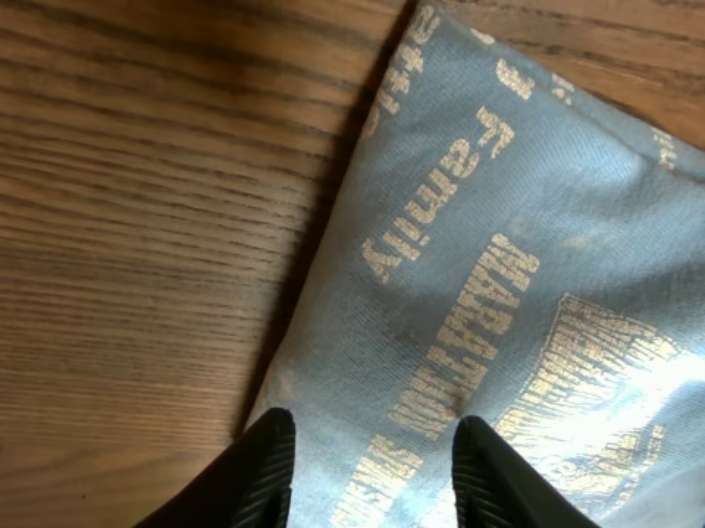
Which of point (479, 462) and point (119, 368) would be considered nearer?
point (479, 462)

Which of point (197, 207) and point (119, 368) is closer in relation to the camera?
point (197, 207)

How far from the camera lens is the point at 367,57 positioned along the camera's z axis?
0.100 meters

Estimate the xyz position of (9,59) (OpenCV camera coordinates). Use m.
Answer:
(-0.068, -0.041, 0.098)

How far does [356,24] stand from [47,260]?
0.098 metres

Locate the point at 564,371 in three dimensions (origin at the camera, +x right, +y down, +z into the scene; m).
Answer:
(0.051, 0.026, 0.112)

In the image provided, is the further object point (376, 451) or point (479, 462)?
point (376, 451)

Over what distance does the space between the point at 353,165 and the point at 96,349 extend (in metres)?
0.101

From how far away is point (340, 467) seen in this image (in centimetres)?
12.5

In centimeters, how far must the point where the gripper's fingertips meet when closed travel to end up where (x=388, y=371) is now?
2.2

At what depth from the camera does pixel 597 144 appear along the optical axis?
0.329ft

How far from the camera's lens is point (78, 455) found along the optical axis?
18.1cm

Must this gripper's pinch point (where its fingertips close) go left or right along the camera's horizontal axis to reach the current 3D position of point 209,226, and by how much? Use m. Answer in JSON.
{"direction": "left", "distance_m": 0.040}

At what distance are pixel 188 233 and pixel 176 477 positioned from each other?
12.0 centimetres

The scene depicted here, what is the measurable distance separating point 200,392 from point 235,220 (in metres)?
0.071

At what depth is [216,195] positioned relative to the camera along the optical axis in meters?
0.118

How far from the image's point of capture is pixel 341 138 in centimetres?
11.1

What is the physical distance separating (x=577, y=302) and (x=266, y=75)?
87 millimetres

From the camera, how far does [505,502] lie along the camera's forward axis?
2.43 inches

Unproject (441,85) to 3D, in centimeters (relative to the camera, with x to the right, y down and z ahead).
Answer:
(1.8, -3.6, 9.6)

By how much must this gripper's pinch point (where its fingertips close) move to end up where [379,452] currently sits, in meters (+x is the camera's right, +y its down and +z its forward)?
(0.003, 0.014, 0.027)

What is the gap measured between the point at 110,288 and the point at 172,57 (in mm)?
67

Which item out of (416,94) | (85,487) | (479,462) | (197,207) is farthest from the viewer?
(85,487)

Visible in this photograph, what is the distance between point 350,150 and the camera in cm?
11.3

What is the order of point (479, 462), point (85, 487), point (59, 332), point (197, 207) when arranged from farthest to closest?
point (85, 487) → point (59, 332) → point (197, 207) → point (479, 462)

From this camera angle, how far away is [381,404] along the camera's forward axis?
117mm

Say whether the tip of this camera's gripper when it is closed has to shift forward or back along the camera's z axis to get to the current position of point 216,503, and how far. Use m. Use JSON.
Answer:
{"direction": "back", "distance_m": 0.035}
